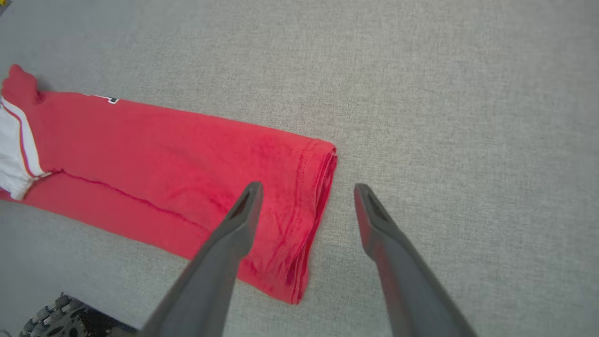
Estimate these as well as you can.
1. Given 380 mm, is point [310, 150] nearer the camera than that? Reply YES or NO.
YES
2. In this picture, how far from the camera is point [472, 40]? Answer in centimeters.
18.3 cm
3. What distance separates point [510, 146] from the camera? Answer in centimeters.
16.1 cm
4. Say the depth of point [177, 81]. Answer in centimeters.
23.2 cm
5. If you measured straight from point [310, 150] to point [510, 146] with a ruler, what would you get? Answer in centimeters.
14.5 cm
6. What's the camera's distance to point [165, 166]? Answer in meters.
0.202 m
